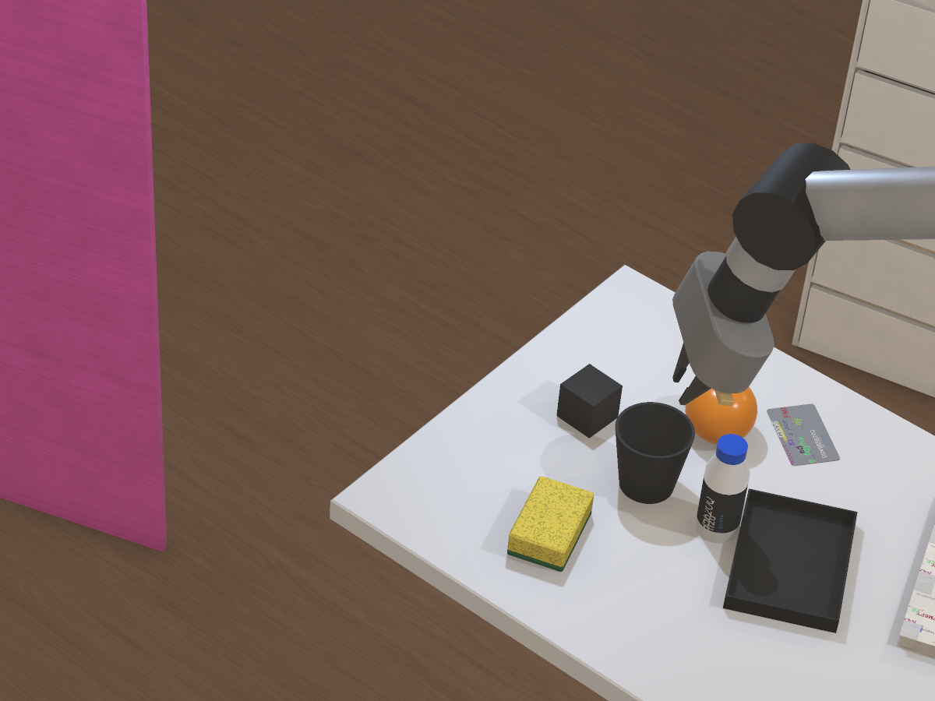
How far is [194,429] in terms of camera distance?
373.4cm

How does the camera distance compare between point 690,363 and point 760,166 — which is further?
point 760,166

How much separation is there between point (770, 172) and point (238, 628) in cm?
175.9

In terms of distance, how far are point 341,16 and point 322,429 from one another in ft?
3.76

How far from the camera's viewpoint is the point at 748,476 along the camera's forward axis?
2333 mm

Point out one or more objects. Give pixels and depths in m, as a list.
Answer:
- cup (651, 450): 2.441 m
- cube (589, 400): 2.454 m

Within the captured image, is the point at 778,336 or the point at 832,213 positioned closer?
the point at 832,213

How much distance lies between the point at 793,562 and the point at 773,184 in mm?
626

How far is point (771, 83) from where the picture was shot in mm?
4517

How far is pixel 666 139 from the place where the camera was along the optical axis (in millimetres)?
4367

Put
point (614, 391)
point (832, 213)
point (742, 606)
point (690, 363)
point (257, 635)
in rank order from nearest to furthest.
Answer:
point (832, 213), point (690, 363), point (742, 606), point (614, 391), point (257, 635)

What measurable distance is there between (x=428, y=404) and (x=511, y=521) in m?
1.43

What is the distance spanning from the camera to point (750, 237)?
1870 millimetres

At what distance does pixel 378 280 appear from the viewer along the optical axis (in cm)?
402.6

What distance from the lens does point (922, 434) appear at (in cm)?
251.4

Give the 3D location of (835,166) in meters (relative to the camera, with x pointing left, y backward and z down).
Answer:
(-0.290, -1.870, -0.145)

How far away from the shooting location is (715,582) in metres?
2.34

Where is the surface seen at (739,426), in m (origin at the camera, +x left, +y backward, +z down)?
(-0.281, -2.444, 0.078)
